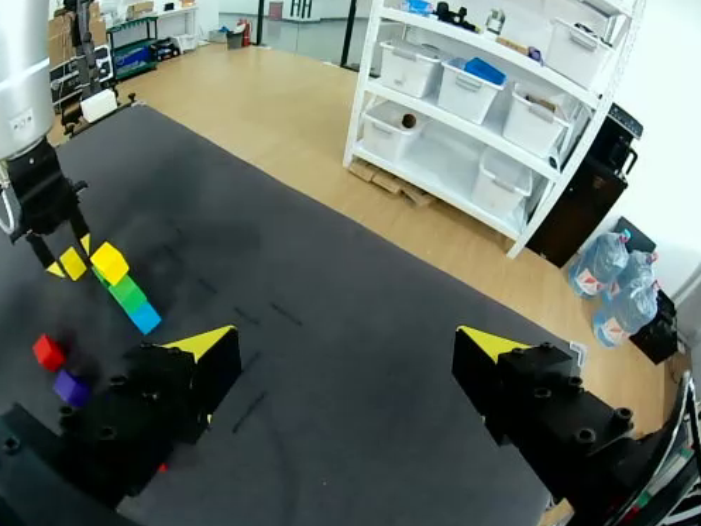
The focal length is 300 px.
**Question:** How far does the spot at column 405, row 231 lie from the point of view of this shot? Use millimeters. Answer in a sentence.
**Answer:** The depth of the spot at column 405, row 231 is 1445 millimeters.

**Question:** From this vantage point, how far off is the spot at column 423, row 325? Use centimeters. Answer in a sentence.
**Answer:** The depth of the spot at column 423, row 325 is 36.0 centimeters.

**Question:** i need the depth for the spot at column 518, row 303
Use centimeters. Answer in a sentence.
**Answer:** The z-distance from the camera to the spot at column 518, row 303 is 125.6 centimeters.

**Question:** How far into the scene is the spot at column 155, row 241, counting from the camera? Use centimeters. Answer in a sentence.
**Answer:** From the lens, the spot at column 155, row 241 is about 36.5 centimeters away.

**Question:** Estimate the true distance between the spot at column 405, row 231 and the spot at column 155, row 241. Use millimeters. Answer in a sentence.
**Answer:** The 3D distance between the spot at column 405, row 231 and the spot at column 155, row 241 comes to 1218 millimeters.

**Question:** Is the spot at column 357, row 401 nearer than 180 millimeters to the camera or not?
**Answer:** No.

